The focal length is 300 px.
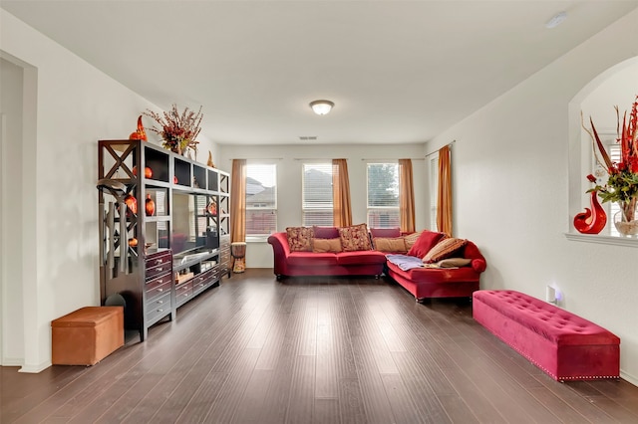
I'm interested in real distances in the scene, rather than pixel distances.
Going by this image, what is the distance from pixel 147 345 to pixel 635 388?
12.7 ft

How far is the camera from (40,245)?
235 cm

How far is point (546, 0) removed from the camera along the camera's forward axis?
6.57 feet

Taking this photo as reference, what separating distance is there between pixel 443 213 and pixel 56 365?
546 centimetres

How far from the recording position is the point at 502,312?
281cm

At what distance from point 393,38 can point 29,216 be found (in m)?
3.21

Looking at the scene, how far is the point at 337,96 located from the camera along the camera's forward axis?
369cm

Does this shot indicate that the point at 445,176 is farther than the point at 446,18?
Yes

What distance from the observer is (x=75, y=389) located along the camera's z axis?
209cm

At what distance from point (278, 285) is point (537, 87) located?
172 inches

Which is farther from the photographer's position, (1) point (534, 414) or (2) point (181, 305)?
(2) point (181, 305)

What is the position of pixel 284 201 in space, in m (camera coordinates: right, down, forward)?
(-0.76, -0.23, 6.55)

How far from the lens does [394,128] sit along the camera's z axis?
5273mm

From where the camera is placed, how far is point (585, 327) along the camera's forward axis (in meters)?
2.29

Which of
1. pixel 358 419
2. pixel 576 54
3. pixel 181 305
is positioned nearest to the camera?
pixel 358 419

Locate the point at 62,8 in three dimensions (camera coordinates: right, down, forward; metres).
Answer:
(-1.79, -1.42, 2.07)

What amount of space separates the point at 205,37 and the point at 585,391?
3825mm

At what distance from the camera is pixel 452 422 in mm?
1718

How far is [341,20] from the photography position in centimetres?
219

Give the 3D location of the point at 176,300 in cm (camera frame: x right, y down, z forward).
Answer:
(-174, 108, 364)

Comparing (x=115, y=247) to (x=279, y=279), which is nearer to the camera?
(x=115, y=247)

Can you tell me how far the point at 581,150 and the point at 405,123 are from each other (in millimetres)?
2646

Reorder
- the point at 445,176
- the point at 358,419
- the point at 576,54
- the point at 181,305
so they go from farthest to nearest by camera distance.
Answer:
the point at 445,176, the point at 181,305, the point at 576,54, the point at 358,419
